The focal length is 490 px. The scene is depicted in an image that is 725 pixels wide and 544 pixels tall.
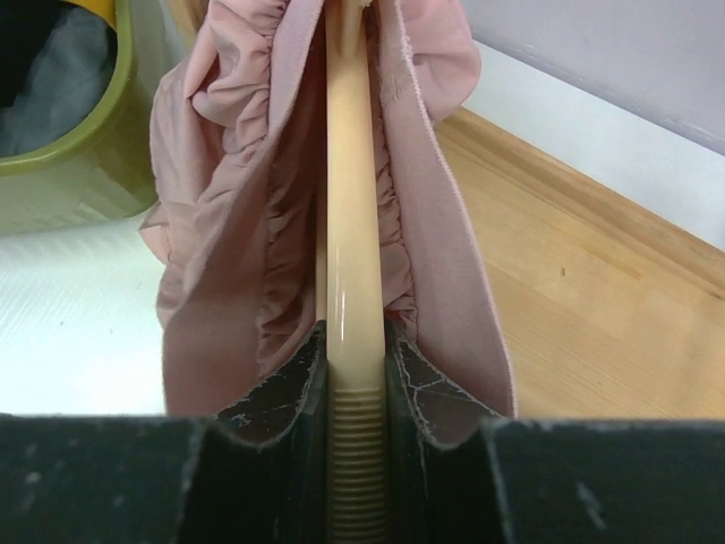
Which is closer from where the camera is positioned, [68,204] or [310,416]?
[310,416]

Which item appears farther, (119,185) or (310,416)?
(119,185)

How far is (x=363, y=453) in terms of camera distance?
0.105 m

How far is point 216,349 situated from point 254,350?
0.054ft

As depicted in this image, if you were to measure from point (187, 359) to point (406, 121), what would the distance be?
4.02 inches

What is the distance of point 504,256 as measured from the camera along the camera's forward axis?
452 millimetres

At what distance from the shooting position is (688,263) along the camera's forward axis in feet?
1.447

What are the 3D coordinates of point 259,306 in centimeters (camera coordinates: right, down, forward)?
(-3.6, 1.2, 17.2)

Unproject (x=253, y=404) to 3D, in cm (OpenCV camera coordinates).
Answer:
(-1.8, 2.2, 8.3)

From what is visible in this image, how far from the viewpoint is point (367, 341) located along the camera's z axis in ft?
0.366

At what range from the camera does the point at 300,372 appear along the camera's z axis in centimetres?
9.9

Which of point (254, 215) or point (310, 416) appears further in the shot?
point (254, 215)

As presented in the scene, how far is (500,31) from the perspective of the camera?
1.608ft

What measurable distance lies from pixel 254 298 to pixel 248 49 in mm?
80

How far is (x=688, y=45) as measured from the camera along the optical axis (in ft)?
1.368

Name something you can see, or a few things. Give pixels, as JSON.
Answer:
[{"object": "cream plastic hanger", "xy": [352, 226]}]

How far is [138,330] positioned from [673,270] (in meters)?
0.488

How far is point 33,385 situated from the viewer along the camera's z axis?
1.329 ft
